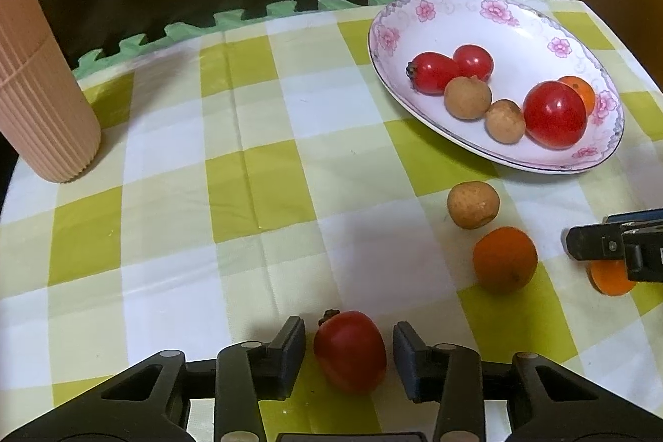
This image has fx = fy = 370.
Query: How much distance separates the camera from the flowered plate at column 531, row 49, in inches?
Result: 9.8 in
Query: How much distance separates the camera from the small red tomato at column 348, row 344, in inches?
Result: 5.6 in
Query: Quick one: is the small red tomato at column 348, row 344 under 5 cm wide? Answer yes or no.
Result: Yes
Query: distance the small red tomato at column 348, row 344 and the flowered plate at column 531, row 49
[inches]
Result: 10.6 in
